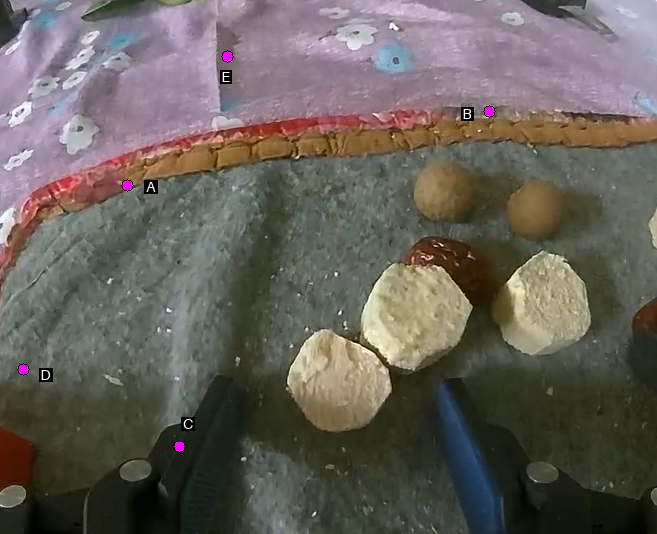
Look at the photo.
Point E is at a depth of twenty-two centimetres.
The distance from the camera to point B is eighteen centimetres.
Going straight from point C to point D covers nine centimetres.
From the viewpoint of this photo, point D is twelve centimetres away.
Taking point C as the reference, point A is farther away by eight centimetres.
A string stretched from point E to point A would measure eleven centimetres.
